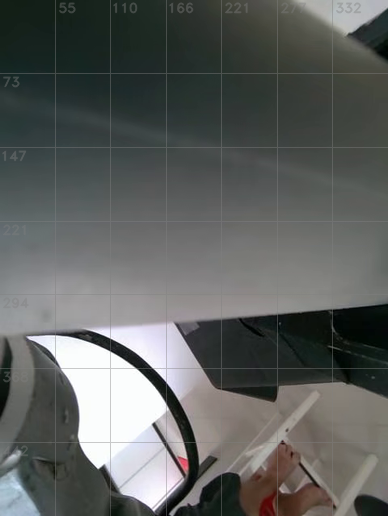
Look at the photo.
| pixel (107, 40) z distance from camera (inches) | 1.8 |
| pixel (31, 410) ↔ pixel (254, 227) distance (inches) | 3.8 |
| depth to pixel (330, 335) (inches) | 2.5 |
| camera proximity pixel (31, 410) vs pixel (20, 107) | pixel (20, 107) |
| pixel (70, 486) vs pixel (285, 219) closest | pixel (285, 219) |
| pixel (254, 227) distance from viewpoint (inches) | 2.1 |
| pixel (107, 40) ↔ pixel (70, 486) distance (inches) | 5.7 |
